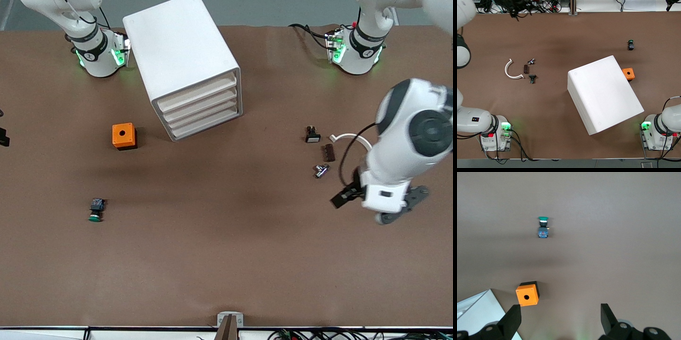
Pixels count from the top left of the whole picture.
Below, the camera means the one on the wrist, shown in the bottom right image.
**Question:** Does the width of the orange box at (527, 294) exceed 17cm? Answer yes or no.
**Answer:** No.

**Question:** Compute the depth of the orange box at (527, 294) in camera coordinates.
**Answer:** 54.9cm.

